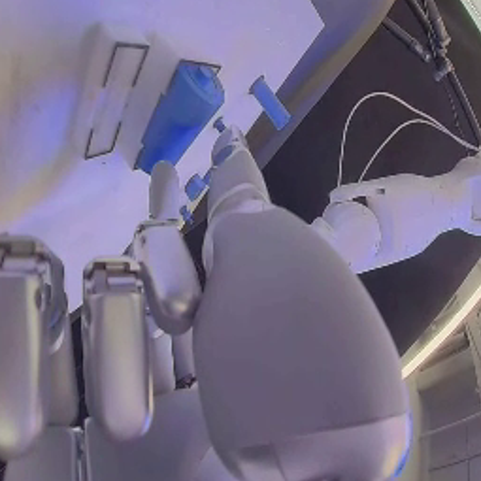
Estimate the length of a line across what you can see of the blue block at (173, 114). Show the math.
Actual size ≈ 2.5 cm
Endpoints: (157, 106), (200, 129)
Apparent size = sqrt((200 - 157)^2 + (129 - 106)^2) = 49 px
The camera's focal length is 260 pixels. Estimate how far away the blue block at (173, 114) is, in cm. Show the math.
Depth = focal length * actual size / apparent size = 260 * 2.5 / 49 = 13.3 cm
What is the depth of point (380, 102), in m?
0.59
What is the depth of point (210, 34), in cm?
13.9
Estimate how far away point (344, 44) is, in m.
0.39
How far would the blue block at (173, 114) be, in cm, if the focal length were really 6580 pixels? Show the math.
Depth = focal length * actual size / apparent size = 6580 * 2.5 / 49 = 335.7 cm
